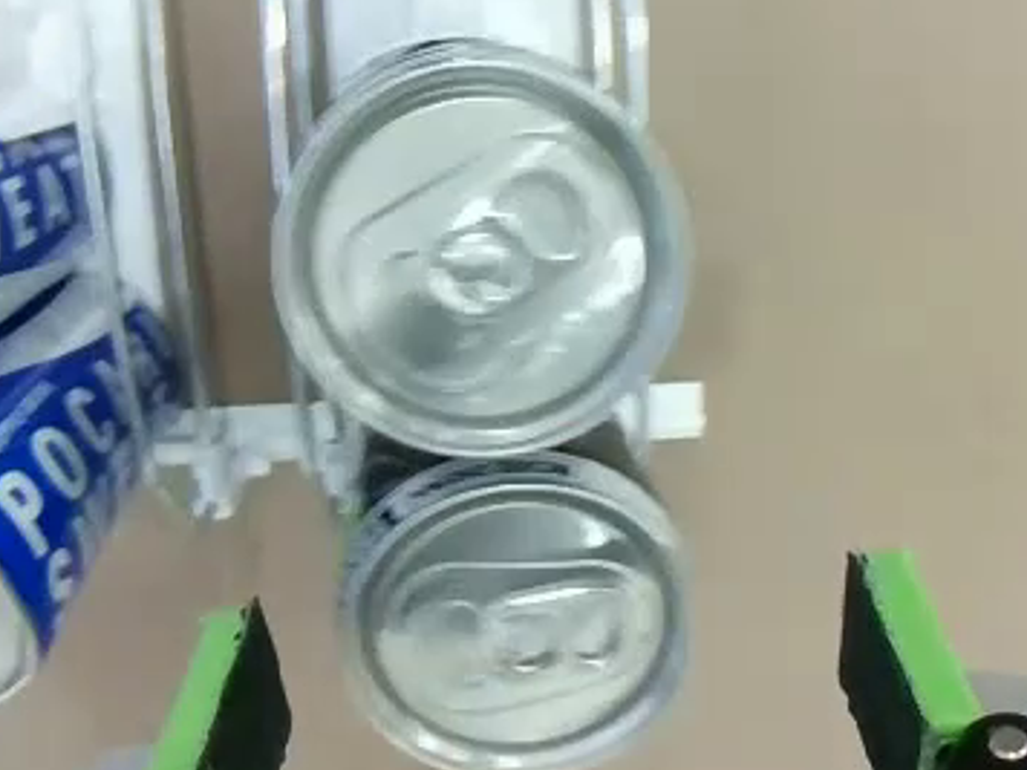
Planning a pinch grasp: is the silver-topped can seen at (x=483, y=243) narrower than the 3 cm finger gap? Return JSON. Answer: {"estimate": false}
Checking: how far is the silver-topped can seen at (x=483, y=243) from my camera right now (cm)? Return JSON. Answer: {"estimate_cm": 13.2}
